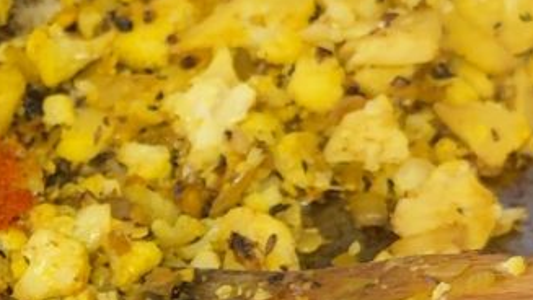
Does a 3 cm opening suffice to grasp the chopped cauliflower floret at (211, 110) across its width? Yes.
The chopped cauliflower floret at (211, 110) — real length? Roughly is fine. That's around 3 cm.
In this picture, how far from the camera is the chopped cauliflower floret at (211, 110)? Roughly is fine. Maybe 45 cm.
